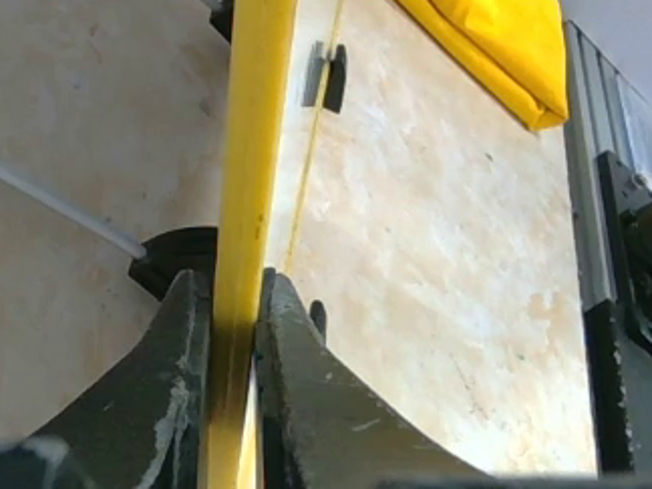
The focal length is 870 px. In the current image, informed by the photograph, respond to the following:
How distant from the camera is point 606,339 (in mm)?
531

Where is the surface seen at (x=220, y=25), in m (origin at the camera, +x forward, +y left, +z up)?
(0.398, 0.050, 0.103)

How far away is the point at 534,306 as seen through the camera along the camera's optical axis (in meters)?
0.492

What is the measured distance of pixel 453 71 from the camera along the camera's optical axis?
0.583 meters

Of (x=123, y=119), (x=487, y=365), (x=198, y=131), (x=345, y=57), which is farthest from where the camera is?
(x=345, y=57)

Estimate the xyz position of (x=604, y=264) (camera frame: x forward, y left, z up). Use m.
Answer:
(0.579, -0.176, -0.012)

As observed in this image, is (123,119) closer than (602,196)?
Yes

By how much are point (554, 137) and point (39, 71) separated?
0.451 metres

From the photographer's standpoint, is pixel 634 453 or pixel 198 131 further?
pixel 634 453

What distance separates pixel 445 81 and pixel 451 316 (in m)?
0.199

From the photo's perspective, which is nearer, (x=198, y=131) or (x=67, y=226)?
(x=67, y=226)

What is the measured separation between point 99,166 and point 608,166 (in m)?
0.482

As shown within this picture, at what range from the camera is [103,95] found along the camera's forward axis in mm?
316

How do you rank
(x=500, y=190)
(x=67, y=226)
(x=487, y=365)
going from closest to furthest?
(x=67, y=226)
(x=487, y=365)
(x=500, y=190)

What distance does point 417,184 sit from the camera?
0.463 metres

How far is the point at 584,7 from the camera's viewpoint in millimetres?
854

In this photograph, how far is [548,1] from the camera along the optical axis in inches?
27.45

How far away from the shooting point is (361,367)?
1.154 ft

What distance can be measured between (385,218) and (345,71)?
0.089m

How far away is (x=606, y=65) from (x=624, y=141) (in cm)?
12.5

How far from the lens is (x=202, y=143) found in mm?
345

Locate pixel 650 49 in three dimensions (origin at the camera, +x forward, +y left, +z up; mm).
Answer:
(872, -314, 192)

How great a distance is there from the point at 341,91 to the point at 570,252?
204 mm
